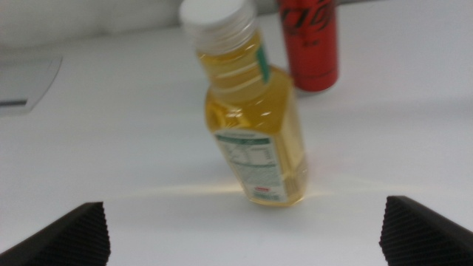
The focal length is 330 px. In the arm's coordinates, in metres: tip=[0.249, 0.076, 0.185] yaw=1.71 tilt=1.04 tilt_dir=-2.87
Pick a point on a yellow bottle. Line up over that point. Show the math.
Yellow bottle: at (252, 117)
Spot straight below the gripper: below the picture
Error right in the picture ≈ -0.006 m
Error up in the picture ≈ 0.093 m
Picture right, in the arm's axes = (cos(yaw), sin(yaw)) = (cos(1.71), sin(1.71)) = (-0.139, 0.990)
Picture up, in the arm's axes = (-sin(yaw), cos(yaw)) = (-0.990, -0.139)
Move = error right · picture right + error up · picture up = -0.006 · (-0.139, 0.990) + 0.093 · (-0.990, -0.139) = (-0.091, -0.019) m
New position = tip + move = (0.249, 0.076) + (-0.091, -0.019) = (0.158, 0.057) m
Length of the move = √((-0.091)² + (-0.019)²) = 0.093 m
Lined up to begin with (within 0.02 m)? 0.093 ≥ 0.02, so no
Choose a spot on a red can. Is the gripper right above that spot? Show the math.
Red can: at (307, 15)
Spot straight below the gripper: below the picture
Error right in the picture ≈ 0.045 m
Error up in the picture ≈ 0.224 m
Picture right, in the arm's axes = (cos(yaw), sin(yaw)) = (cos(1.71), sin(1.71)) = (-0.139, 0.990)
Picture up, in the arm's axes = (-sin(yaw), cos(yaw)) = (-0.990, -0.139)
Move = error right · picture right + error up · picture up = 0.045 · (-0.139, 0.990) + 0.224 · (-0.990, -0.139) = (-0.228, 0.013) m
New position = tip + move = (0.249, 0.076) + (-0.228, 0.013) = (0.021, 0.089) m
Length of the move = √((-0.228)² + 0.013²) = 0.228 m
Lined up (within 0.02 m)? 0.228 ≥ 0.02, so no
